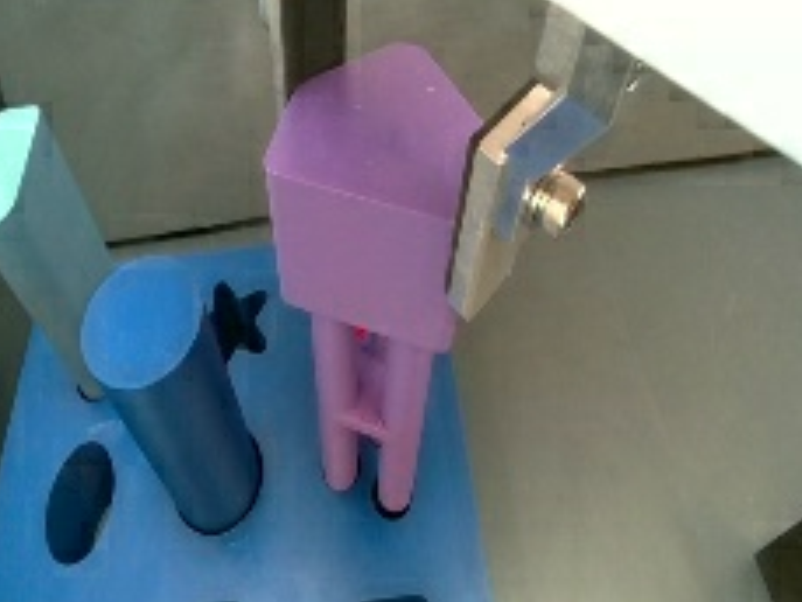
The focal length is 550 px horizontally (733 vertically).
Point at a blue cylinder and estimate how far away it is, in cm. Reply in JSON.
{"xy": [148, 337], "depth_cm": 17.8}
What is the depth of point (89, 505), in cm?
29.1
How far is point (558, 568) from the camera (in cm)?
28.3
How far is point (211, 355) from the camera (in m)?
0.19
